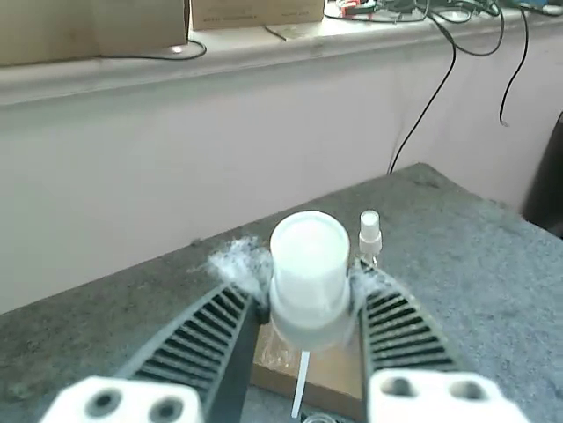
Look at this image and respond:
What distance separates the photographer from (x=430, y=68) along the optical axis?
66.4 centimetres

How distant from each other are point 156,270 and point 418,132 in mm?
521

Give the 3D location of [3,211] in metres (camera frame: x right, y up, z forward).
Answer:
(-0.286, 0.000, 0.409)

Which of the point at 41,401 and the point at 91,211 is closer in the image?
the point at 41,401

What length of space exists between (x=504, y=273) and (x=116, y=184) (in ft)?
1.68

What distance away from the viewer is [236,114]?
502 millimetres

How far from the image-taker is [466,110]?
0.79 meters

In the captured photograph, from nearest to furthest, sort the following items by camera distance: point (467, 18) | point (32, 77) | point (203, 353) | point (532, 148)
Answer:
point (203, 353), point (32, 77), point (467, 18), point (532, 148)

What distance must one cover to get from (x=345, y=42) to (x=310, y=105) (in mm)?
95

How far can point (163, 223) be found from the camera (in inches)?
20.74

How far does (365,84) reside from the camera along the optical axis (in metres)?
0.60

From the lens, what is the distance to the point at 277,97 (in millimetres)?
523

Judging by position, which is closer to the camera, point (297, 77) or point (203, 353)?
point (203, 353)

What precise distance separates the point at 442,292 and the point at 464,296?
0.03 meters

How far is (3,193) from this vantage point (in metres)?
0.40

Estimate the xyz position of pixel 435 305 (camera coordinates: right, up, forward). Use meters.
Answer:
(0.189, -0.116, 0.491)

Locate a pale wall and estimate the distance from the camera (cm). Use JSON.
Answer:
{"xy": [177, 168], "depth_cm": 49.6}

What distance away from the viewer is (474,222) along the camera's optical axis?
0.63 m
